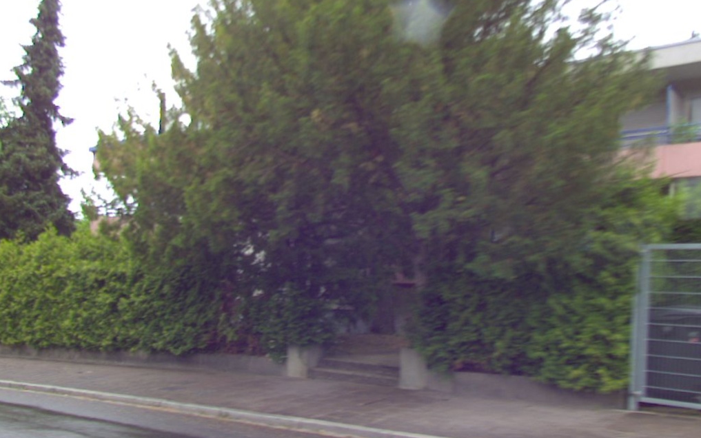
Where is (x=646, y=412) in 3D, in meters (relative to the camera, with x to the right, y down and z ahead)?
(3.76, 2.40, 8.74)

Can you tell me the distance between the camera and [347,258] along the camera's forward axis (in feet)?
43.8

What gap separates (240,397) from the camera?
1054 centimetres

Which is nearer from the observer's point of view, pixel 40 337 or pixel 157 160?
pixel 157 160

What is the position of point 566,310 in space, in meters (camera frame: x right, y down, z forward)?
(2.88, 1.19, 9.26)

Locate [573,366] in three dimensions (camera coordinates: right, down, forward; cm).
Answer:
(301, 194, 928)

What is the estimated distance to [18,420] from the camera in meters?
17.8

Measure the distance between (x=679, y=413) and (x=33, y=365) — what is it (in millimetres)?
14157

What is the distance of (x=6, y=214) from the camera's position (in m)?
23.8

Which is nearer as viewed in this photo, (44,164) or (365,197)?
(365,197)

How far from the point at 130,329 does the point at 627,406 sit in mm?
10812

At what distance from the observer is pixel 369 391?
10.8 meters

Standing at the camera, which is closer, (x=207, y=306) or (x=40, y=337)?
(x=207, y=306)

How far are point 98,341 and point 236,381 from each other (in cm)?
561

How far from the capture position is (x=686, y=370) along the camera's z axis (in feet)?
28.9

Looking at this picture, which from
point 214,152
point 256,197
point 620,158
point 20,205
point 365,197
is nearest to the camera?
point 620,158

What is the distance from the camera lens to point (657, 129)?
844cm

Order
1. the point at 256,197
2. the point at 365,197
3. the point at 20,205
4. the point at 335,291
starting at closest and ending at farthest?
1. the point at 256,197
2. the point at 365,197
3. the point at 335,291
4. the point at 20,205

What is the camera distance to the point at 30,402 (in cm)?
1066

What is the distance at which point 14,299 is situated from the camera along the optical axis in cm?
1844

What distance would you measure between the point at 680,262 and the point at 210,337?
342 inches

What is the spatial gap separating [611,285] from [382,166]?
3.42m

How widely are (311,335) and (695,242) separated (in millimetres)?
6363
